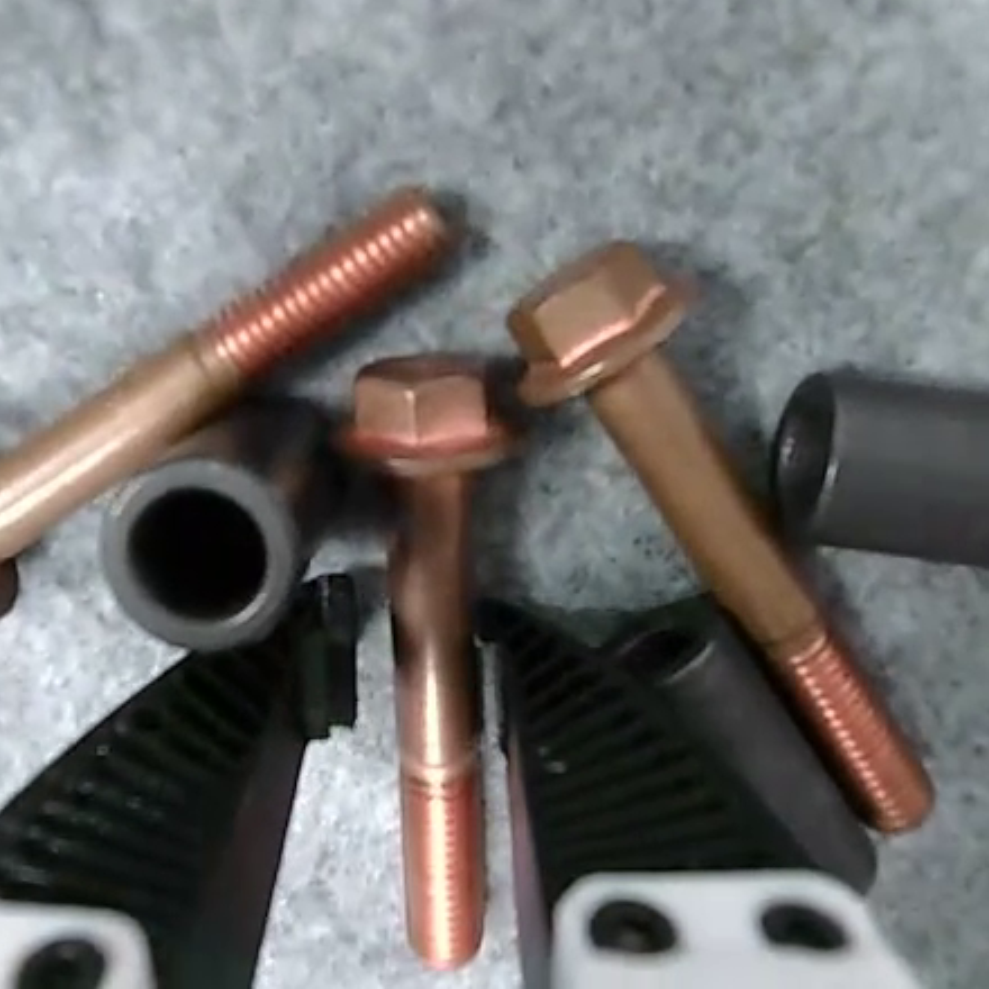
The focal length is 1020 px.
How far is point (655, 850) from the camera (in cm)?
8.5
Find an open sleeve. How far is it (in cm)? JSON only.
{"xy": [196, 558], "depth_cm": 10.4}
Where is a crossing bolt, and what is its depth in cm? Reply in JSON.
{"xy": [720, 549], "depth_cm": 11.2}
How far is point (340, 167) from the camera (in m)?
0.112
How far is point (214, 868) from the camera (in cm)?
8.4
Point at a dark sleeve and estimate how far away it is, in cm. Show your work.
Location: (958, 473)
Edges: (949, 563), (971, 389)
Size in pixels = sqrt((971 - 949)**2 + (563 - 389)**2) = 175 px
Actual size ~ 1.8 cm
Depth = focal length * actual size / size in pixels = 1020 * 1.8 / 175 = 10.5 cm
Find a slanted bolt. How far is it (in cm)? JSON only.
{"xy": [147, 416], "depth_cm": 11.3}
